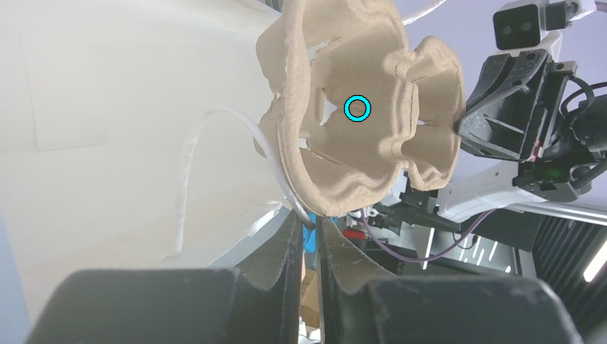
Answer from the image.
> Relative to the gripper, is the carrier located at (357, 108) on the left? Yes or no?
no
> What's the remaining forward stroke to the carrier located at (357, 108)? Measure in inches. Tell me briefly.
Around 2.8 inches forward.
